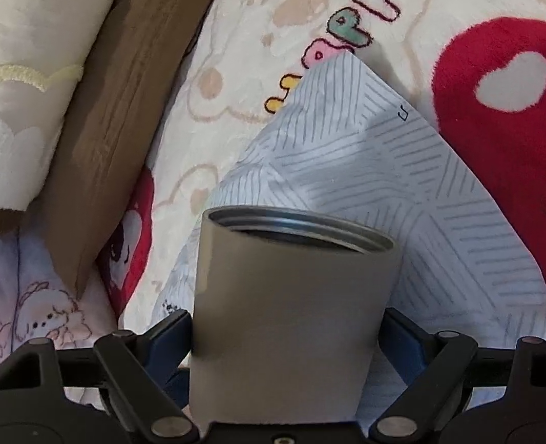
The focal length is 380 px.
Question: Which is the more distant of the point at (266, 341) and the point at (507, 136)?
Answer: Farther: the point at (507, 136)

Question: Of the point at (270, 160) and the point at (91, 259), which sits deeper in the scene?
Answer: That would be the point at (91, 259).

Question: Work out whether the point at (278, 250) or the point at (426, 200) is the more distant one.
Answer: The point at (426, 200).

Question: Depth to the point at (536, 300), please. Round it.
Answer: The point at (536, 300) sits about 13 centimetres away.

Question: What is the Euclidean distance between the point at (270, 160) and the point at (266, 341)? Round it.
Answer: They're about 14 centimetres apart.

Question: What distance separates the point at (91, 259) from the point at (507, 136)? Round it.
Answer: Around 43 centimetres, point to point.

